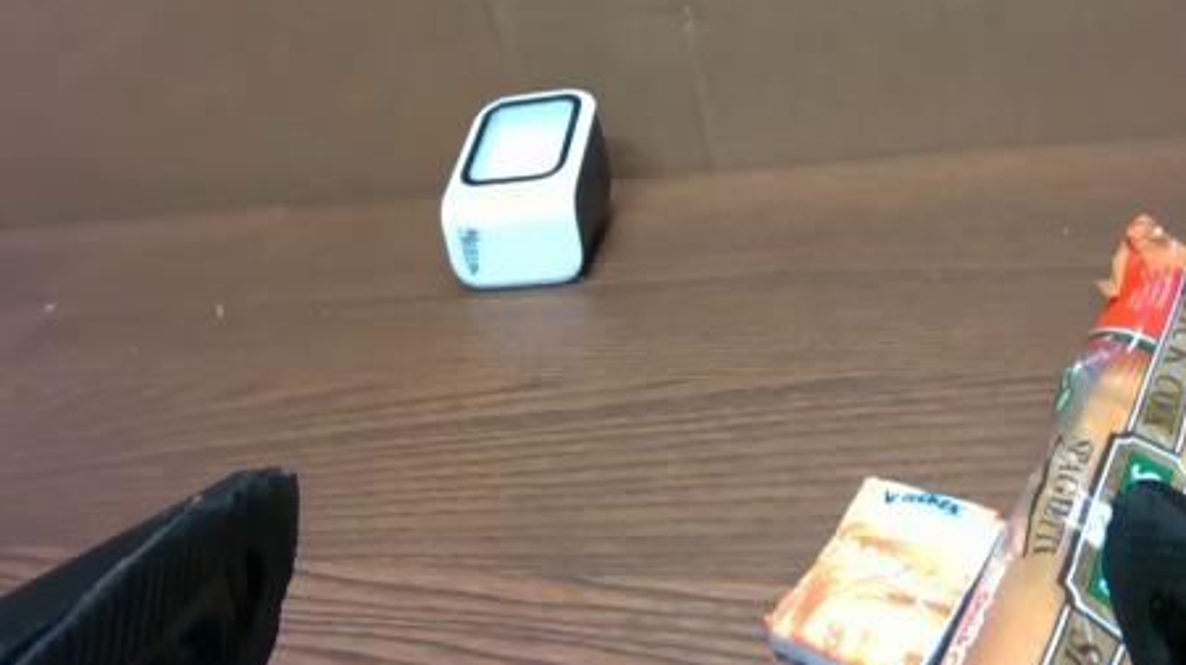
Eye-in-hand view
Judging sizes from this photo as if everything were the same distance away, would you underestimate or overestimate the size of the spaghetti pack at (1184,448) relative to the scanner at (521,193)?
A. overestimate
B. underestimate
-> A
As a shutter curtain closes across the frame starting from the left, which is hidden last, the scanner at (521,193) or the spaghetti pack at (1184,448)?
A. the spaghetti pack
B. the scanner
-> A
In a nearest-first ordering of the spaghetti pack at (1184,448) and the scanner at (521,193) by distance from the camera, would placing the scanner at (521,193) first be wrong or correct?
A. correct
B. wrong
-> B
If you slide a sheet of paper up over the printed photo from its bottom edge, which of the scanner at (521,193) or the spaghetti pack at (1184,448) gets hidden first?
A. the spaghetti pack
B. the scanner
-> A
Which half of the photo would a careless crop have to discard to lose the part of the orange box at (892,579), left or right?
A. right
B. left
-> A
